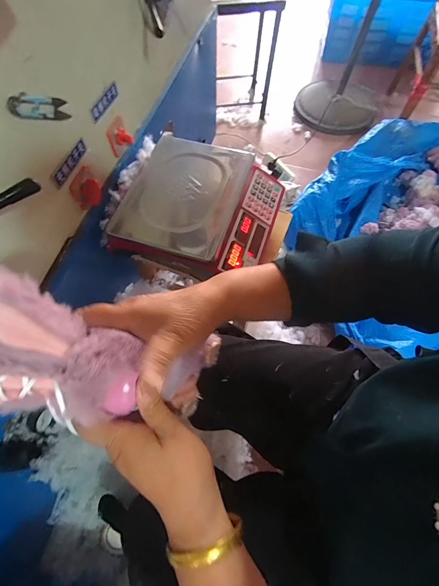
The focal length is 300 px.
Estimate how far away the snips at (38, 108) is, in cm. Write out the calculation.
Edges: (5, 106), (71, 115)
Actual size ≈ 9.4 cm
Size in pixels = √((71 - 5)² + (115 - 106)²) = 67 px
Depth = focal length · actual size / size in pixels = 300 · 9.4 / 67 = 42.1 cm
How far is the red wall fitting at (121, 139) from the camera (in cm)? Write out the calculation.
Edges: (115, 117), (131, 145)
Actual size ≈ 6.6 cm
Size in pixels = √((131 - 115)² + (145 - 117)²) = 32 px
Depth = focal length · actual size / size in pixels = 300 · 6.6 / 32 = 61.9 cm
